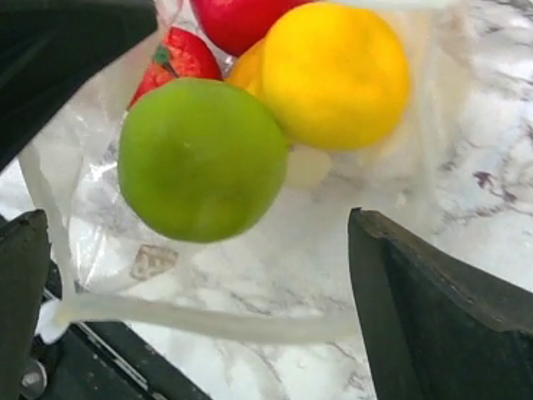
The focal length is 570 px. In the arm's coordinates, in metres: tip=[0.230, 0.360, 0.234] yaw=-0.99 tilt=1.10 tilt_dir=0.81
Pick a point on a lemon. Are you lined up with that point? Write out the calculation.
Lemon: at (335, 76)
Spot straight below the gripper: (369, 242)
Error right in the picture ≈ 0.016 m, after correcting for the viewing angle (in raw pixels, the point is left of the landing spot)
Error up in the picture ≈ 0.064 m
Picture right, in the arm's axes = (cos(yaw), sin(yaw)) = (cos(-0.99), sin(-0.99)) = (0.549, -0.836)
Picture up, in the arm's axes = (-sin(yaw), cos(yaw)) = (0.836, 0.549)
Move = error right × picture right + error up × picture up = 0.016 × (0.549, -0.836) + 0.064 × (0.836, 0.549) = (0.062, 0.022) m
Target = tip + move = (0.230, 0.360) + (0.062, 0.022) = (0.292, 0.382) m
Length of the move = √(0.062² + 0.022²) = 0.066 m
Lined up (within 0.02 m)? 0.066 ≥ 0.02, so no
